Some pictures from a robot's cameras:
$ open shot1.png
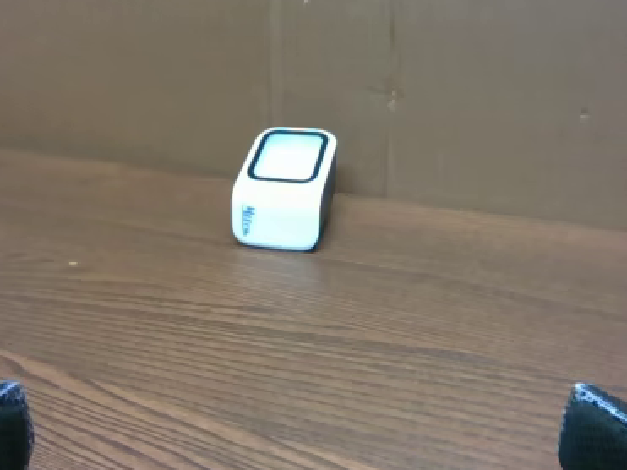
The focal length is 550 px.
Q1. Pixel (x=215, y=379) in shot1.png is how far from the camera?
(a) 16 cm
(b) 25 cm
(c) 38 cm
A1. c

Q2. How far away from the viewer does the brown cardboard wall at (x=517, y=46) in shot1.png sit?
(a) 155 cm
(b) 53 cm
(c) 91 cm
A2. b

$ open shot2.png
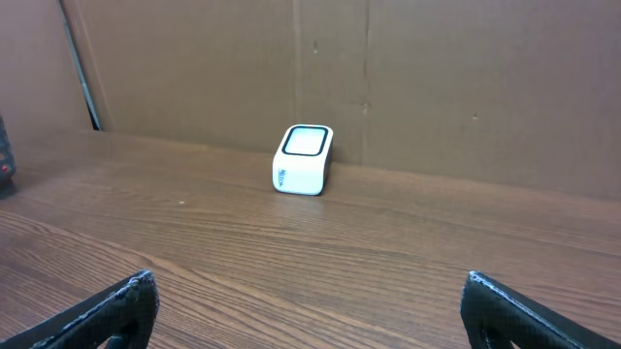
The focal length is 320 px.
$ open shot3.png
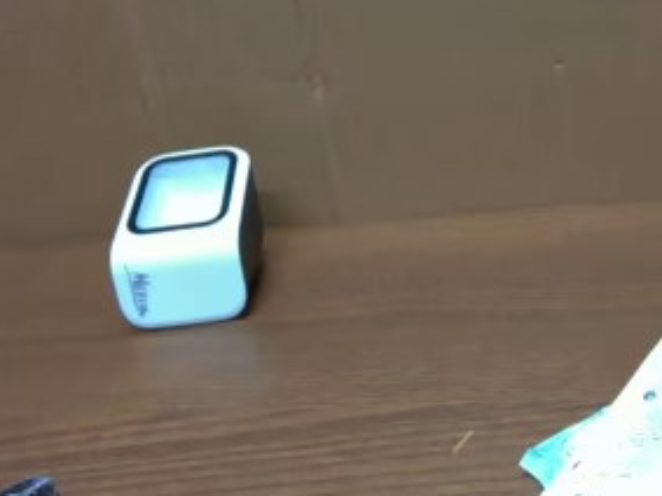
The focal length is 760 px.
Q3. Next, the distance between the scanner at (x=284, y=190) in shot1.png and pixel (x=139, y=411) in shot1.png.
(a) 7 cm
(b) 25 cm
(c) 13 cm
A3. b

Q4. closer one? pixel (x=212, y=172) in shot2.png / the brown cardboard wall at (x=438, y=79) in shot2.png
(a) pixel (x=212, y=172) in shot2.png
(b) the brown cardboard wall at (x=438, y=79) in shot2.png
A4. b

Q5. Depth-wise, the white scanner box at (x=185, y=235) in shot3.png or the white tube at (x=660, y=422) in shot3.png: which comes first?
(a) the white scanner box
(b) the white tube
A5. b

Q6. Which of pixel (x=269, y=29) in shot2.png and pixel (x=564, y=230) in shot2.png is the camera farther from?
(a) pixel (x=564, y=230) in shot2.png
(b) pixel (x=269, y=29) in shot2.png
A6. b

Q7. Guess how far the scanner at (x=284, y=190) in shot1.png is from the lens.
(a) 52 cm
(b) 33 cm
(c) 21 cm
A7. a

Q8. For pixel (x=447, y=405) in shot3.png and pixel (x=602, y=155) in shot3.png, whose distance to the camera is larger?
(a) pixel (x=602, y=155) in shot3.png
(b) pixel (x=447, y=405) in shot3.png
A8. a

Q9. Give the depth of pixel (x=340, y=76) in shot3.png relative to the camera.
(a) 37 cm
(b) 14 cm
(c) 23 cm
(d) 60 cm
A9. d

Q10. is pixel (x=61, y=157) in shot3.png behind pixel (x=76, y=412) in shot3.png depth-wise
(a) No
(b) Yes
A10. b

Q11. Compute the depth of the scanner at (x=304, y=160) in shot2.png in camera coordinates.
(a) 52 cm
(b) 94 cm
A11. a

